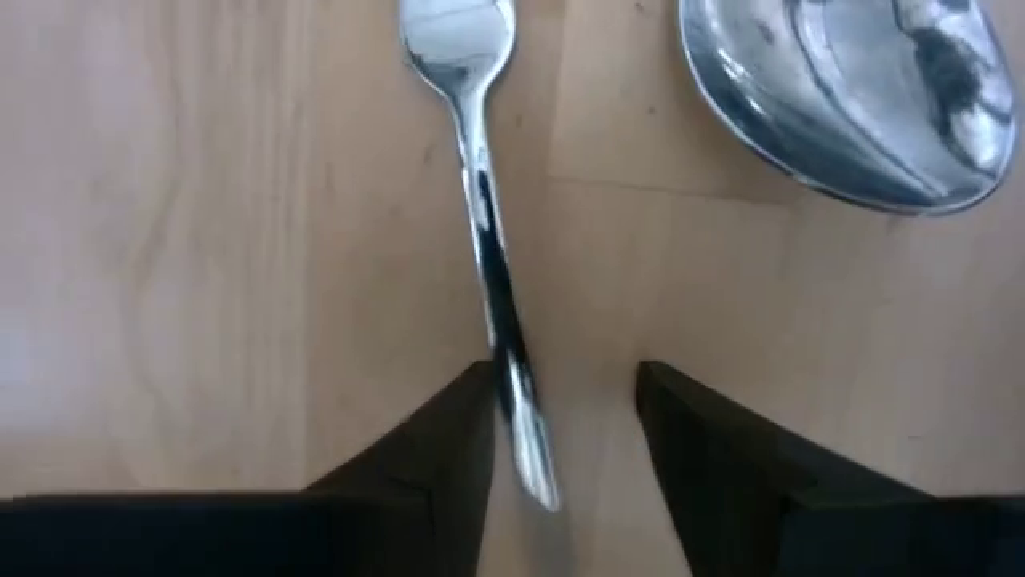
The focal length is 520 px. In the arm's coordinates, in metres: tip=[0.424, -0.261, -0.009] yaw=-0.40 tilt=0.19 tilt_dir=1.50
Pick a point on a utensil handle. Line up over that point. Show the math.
Utensil handle: at (518, 393)
Going straight down, the gripper lands at: (564, 379)
Error right in the picture ~ -0.009 m
Error up in the picture ~ 0.001 m
Picture right, in the arm's axes = (cos(yaw), sin(yaw)) = (cos(-0.40), sin(-0.40)) = (0.921, -0.389)
Picture up, in the arm's axes = (-sin(yaw), cos(yaw)) = (0.389, 0.921)
Move = error right * picture right + error up * picture up = -0.009 * (0.921, -0.389) + 0.001 * (0.389, 0.921) = (-0.008, 0.004) m
Target = tip + move = (0.424, -0.261) + (-0.008, 0.004) = (0.416, -0.257) m
Distance to move = sqrt((-0.008)**2 + 0.004**2) = 0.009 m
Lined up before the move (within 0.02 m)? 0.009 < 0.02, so yes
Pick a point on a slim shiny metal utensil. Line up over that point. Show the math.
Slim shiny metal utensil: at (457, 31)
Going straight down, the gripper lands at: (564, 379)
Error right in the picture ~ -0.020 m
Error up in the picture ~ 0.065 m
Picture right, in the arm's axes = (cos(yaw), sin(yaw)) = (cos(-0.40), sin(-0.40)) = (0.921, -0.389)
Picture up, in the arm's axes = (-sin(yaw), cos(yaw)) = (0.389, 0.921)
Move = error right * picture right + error up * picture up = -0.020 * (0.921, -0.389) + 0.065 * (0.389, 0.921) = (0.007, 0.068) m
Target = tip + move = (0.424, -0.261) + (0.007, 0.068) = (0.431, -0.193) m
Distance to move = sqrt(0.007**2 + 0.068**2) = 0.068 m
Lined up before the move (within 0.02 m)? 0.068 >= 0.02, so no
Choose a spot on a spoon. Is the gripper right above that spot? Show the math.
Spoon: at (859, 87)
Going straight down, the gripper lands at: (564, 379)
Error right in the picture ~ 0.038 m
Error up in the picture ~ 0.053 m
Picture right, in the arm's axes = (cos(yaw), sin(yaw)) = (cos(-0.40), sin(-0.40)) = (0.921, -0.389)
Picture up, in the arm's axes = (-sin(yaw), cos(yaw)) = (0.389, 0.921)
Move = error right * picture right + error up * picture up = 0.038 * (0.921, -0.389) + 0.053 * (0.389, 0.921) = (0.056, 0.034) m
Target = tip + move = (0.424, -0.261) + (0.056, 0.034) = (0.480, -0.227) m
Distance to move = sqrt(0.056**2 + 0.034**2) = 0.066 m
Lined up (within 0.02 m)? 0.066 >= 0.02, so no
